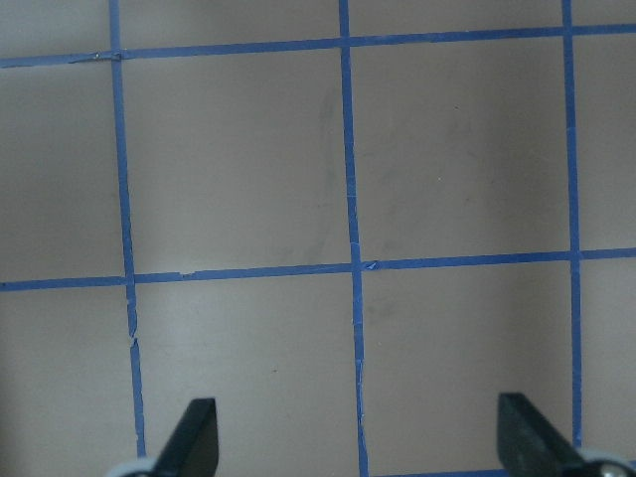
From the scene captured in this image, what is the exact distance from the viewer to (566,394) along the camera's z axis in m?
0.500

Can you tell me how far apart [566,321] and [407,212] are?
0.209 m

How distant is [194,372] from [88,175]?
23.8 cm

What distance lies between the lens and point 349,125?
48.4 cm

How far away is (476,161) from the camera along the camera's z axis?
0.486 meters

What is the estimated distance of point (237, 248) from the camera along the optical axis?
49.1cm

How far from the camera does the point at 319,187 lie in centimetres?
48.8

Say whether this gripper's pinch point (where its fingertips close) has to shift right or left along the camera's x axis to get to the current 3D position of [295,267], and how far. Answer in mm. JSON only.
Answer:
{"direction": "left", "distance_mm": 37}

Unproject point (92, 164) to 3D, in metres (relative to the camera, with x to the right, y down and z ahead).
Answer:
(-0.239, -0.080, 0.486)

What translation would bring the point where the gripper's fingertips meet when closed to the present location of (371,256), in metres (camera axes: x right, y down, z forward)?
(0.043, -0.040, 0.332)

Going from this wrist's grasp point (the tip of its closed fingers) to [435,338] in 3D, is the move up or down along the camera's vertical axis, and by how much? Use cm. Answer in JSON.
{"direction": "down", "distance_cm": 4.8}

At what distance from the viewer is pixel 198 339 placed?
49.6 cm

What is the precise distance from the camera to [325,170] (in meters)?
0.487

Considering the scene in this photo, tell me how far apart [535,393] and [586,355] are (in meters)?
0.069

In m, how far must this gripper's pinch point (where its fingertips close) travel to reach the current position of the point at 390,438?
0.383

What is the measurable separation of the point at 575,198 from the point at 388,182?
0.656ft

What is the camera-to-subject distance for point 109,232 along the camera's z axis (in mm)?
490

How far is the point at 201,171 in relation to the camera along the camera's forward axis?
48.7 cm

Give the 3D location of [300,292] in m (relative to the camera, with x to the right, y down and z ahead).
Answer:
(-0.020, 0.056, 0.494)

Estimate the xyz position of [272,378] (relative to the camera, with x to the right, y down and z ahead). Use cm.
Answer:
(-5.0, 14.9, 49.9)

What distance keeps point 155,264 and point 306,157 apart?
0.197 metres

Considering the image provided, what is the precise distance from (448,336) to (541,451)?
0.392m
